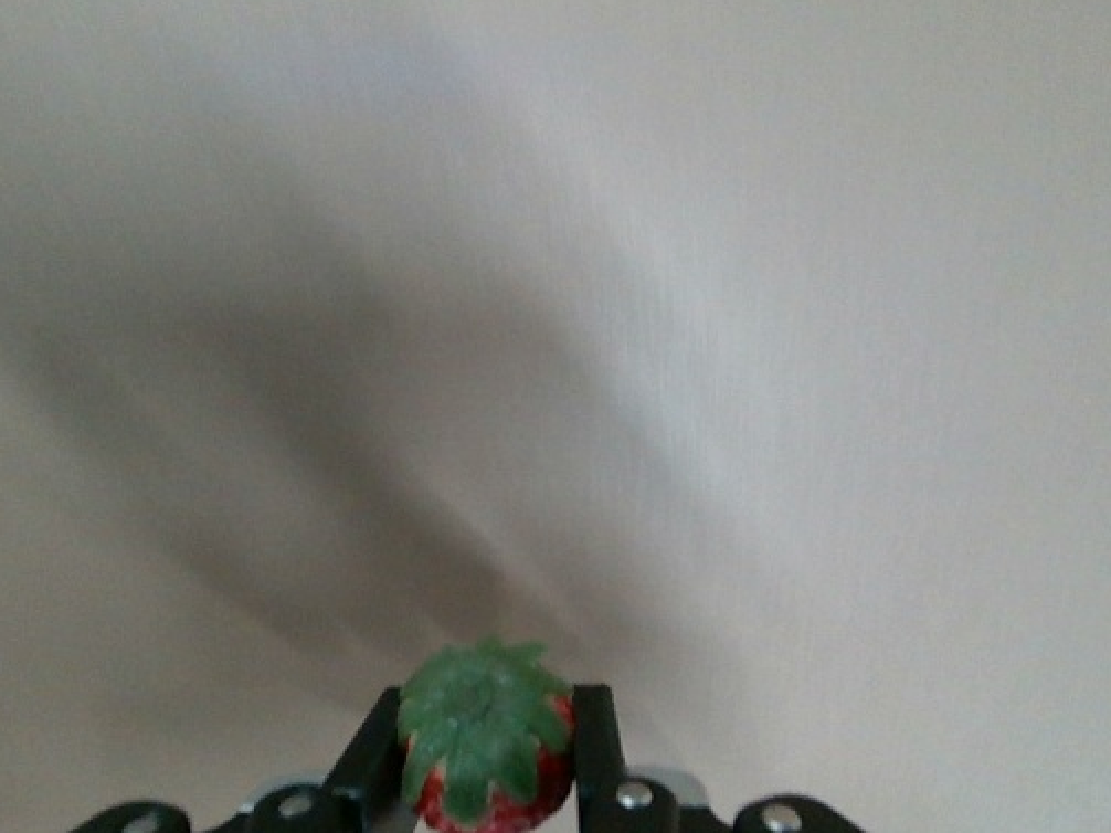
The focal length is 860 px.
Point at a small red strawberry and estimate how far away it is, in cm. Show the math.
Location: (484, 754)
Endpoints: (400, 745), (570, 745)
Size in the image = 570 - 400 = 170 px
Real size ≈ 2.5 cm
Distance from the camera = focal length · real size / size in the image = 860 · 2.5 / 170 = 12.6 cm
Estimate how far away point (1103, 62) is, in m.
0.161
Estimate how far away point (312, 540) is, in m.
0.164
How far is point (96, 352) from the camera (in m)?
0.157
